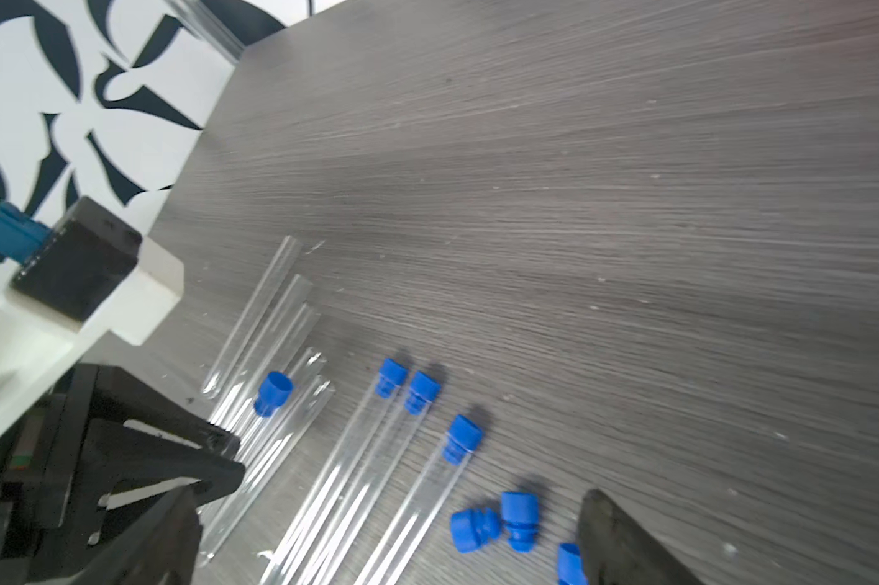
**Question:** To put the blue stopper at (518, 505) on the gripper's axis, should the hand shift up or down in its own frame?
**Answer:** Down.

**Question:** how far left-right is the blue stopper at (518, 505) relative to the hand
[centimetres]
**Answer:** 5.0 centimetres to the right.

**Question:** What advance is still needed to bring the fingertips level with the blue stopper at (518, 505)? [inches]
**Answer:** 2.2 inches.

